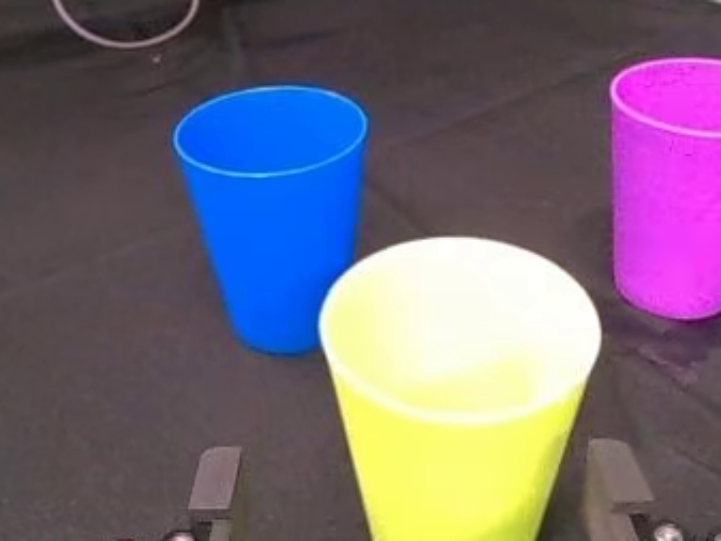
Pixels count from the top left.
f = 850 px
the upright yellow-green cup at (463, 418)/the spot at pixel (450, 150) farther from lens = spot at pixel (450, 150)
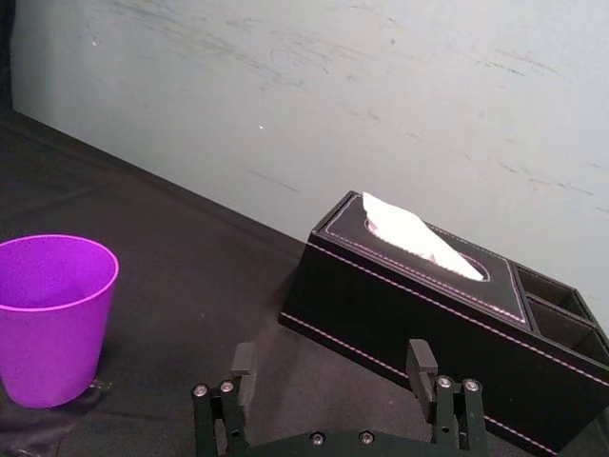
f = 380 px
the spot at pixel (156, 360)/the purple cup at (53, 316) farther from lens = spot at pixel (156, 360)
